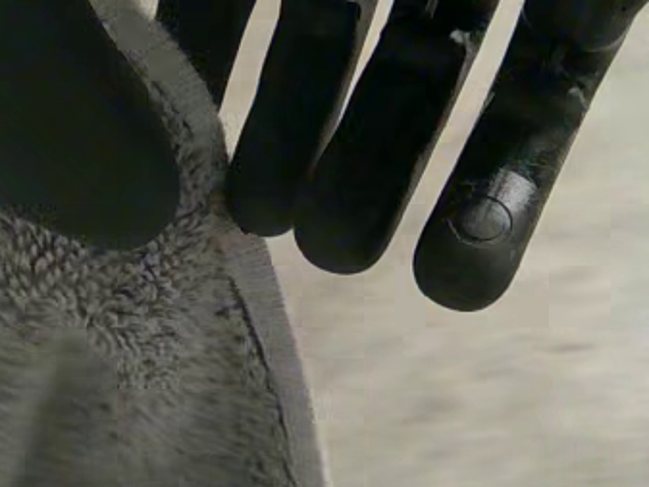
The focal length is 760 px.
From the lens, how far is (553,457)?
0.578m

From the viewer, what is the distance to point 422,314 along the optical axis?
0.628 meters

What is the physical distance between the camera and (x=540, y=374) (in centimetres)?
60.3

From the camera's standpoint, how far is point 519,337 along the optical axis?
615 mm

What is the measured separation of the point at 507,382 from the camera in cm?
60.1

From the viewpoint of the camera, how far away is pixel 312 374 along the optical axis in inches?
24.12

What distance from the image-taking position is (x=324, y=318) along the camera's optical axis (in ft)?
2.062

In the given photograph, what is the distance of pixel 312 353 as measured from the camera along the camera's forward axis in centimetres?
62.0

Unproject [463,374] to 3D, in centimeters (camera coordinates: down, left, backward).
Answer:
(10.3, -10.7, -60.5)

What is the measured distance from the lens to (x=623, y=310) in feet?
2.033

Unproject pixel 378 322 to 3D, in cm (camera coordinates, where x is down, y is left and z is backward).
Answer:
(6.5, -4.3, -62.5)
